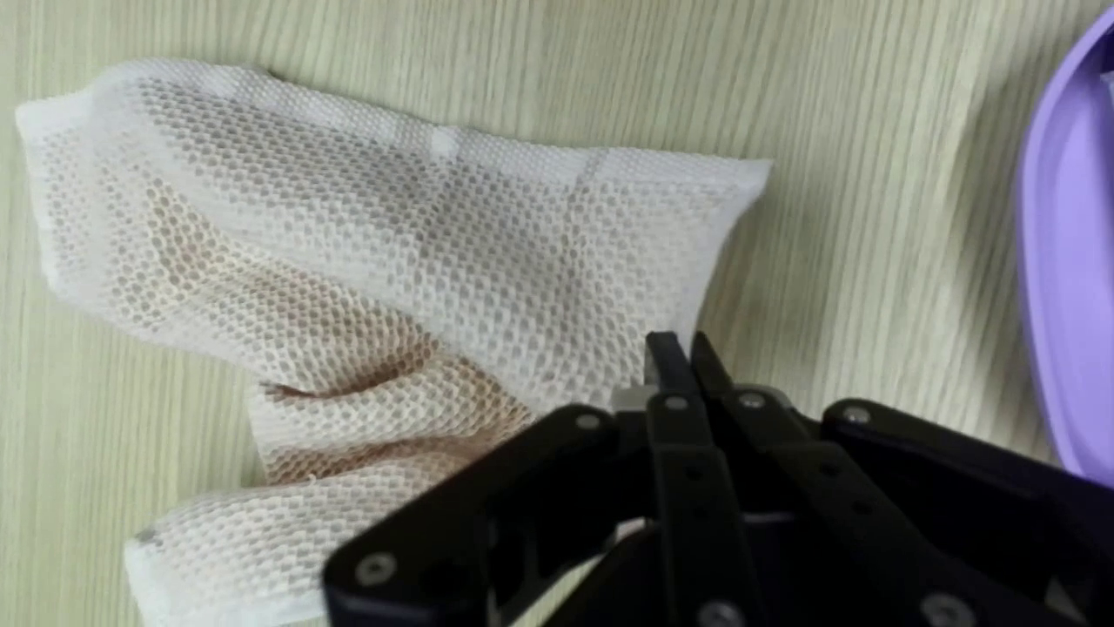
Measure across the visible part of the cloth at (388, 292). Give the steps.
True size ≈ 23.1 cm
Edges: (186, 349), (763, 188)
Size in the image = √((763 - 186)² + (349 - 188)²) = 599 px
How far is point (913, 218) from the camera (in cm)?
21.8
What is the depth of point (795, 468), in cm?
9.8
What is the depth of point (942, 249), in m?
0.22
